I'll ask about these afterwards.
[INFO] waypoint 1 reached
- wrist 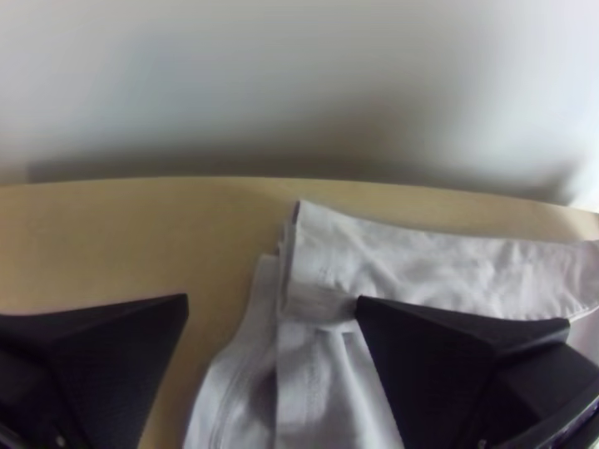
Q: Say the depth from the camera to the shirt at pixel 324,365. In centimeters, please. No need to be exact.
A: approximately 12 cm
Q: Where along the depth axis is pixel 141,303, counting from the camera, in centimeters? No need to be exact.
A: approximately 7 cm
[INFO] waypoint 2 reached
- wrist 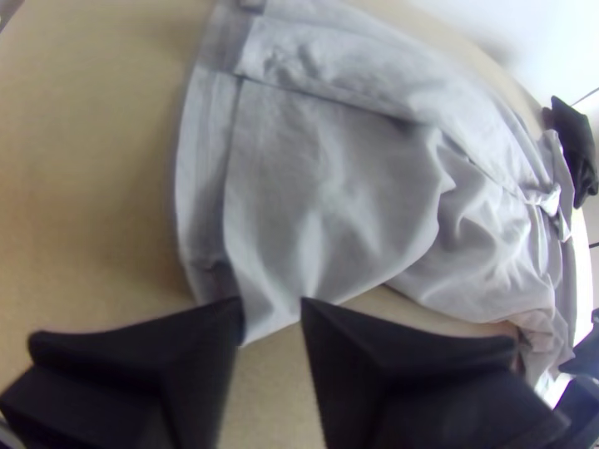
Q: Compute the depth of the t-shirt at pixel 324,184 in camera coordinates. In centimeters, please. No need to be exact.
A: approximately 16 cm
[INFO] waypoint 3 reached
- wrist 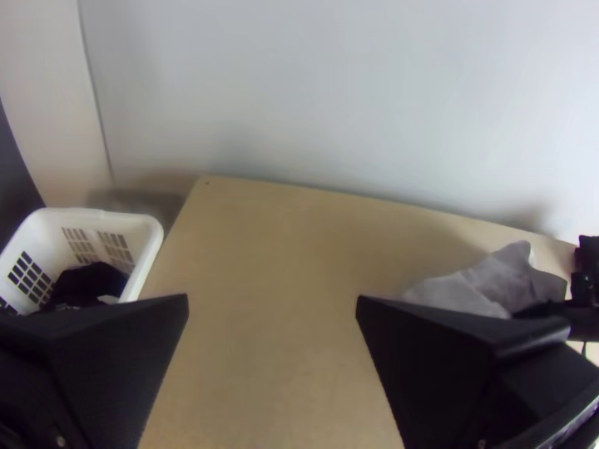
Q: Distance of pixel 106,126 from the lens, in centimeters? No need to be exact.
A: approximately 64 cm
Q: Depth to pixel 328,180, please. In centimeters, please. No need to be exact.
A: approximately 70 cm
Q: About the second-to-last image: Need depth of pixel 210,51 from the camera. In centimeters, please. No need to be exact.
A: approximately 17 cm
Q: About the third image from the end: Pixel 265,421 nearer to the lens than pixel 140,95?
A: yes
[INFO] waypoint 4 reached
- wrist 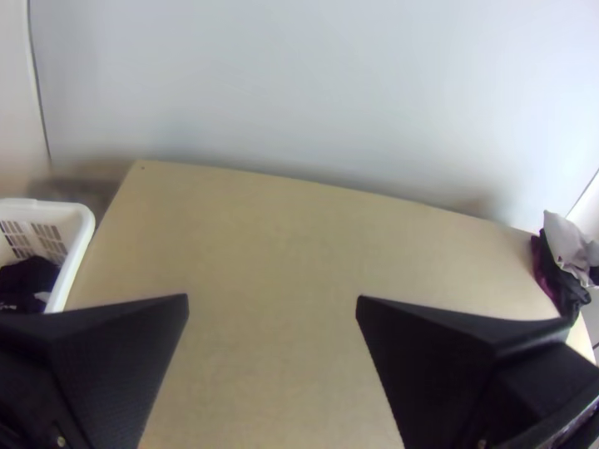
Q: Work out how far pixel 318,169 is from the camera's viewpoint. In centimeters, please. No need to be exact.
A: approximately 67 cm
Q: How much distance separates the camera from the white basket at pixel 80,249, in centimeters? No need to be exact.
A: approximately 32 cm
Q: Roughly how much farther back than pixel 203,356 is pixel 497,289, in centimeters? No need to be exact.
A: approximately 20 cm
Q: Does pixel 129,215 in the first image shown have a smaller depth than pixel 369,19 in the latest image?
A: yes
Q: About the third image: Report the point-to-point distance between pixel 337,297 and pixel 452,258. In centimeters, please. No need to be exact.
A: approximately 26 cm
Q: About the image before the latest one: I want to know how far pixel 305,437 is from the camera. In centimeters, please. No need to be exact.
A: approximately 26 cm
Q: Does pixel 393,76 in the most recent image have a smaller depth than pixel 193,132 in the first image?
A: no
